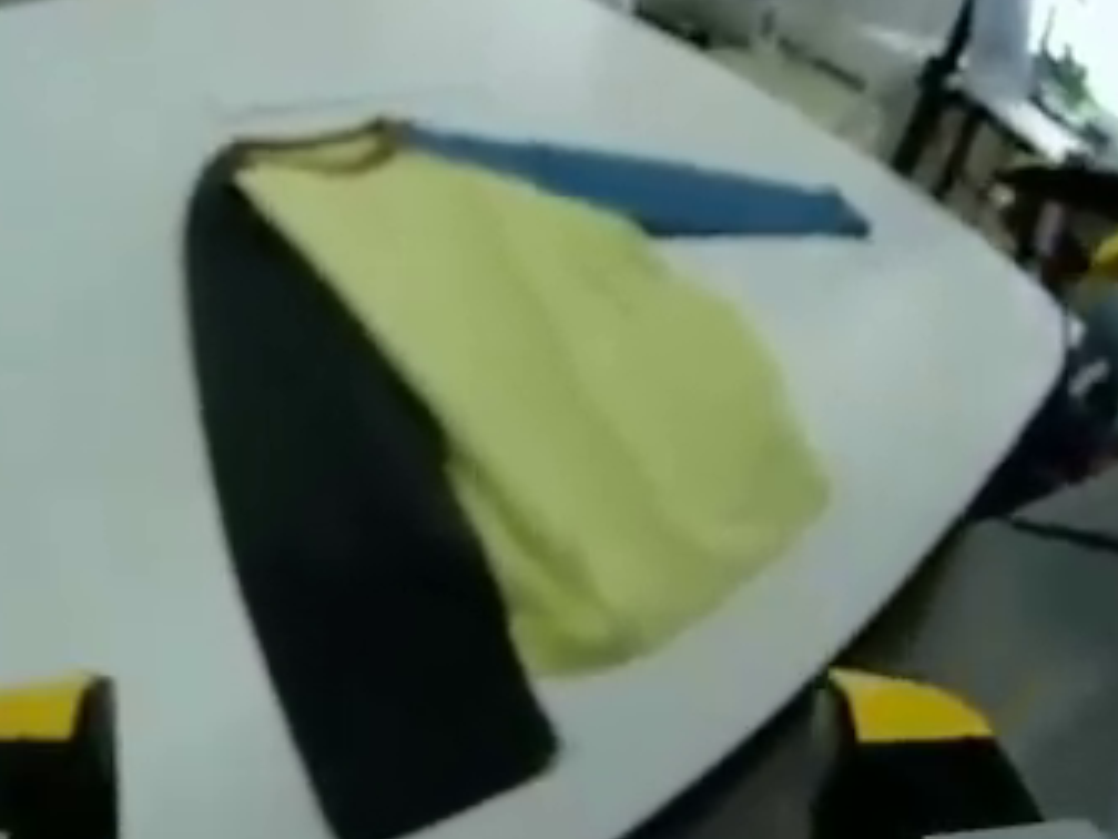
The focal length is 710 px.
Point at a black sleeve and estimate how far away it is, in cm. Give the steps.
Location: (331, 527)
Edges: (223, 532), (444, 449)
Span in the image = sqrt((444 - 223)^2 + (532 - 449)^2) = 236 px
Physical span: about 10.2 cm
Distance = focal length * physical span / span in the image = 710 * 10.2 / 236 = 30.7 cm
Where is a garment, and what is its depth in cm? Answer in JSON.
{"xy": [497, 427], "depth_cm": 32.6}
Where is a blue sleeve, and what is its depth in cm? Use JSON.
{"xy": [647, 194], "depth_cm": 54.8}
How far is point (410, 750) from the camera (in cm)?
22.6
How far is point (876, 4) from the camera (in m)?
3.66
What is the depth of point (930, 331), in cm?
49.3
